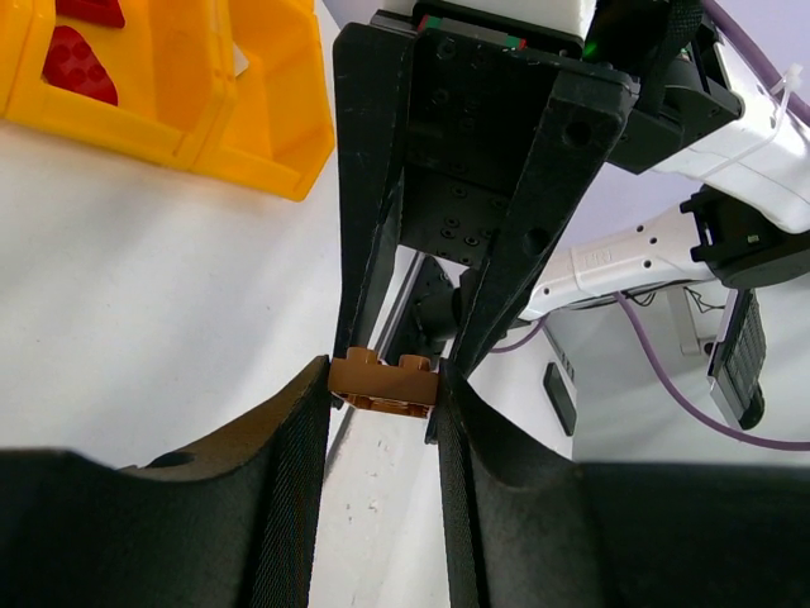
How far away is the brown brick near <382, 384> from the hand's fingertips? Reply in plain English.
From the end effector fingertips to the brown brick near <382, 384> it is 0.013 metres.
